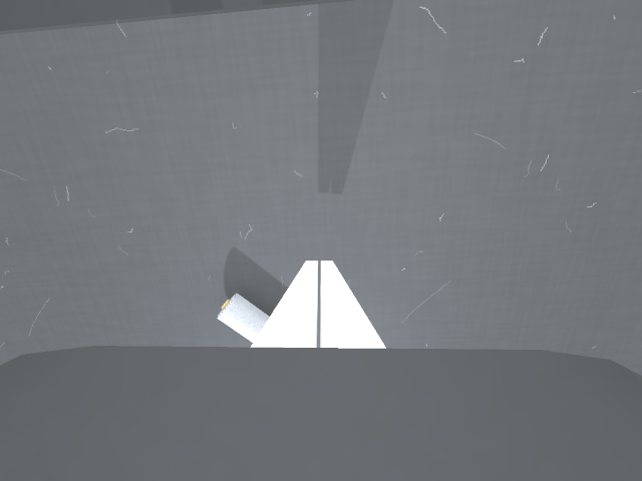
depth of the surface at column 431, row 88 (centimeters) = 9.5
depth reading for the surface at column 430, row 170 (centimeters) = 10.4
straight-line distance the surface at column 81, row 63 to the surface at column 250, row 271 (centimeters) = 10.3
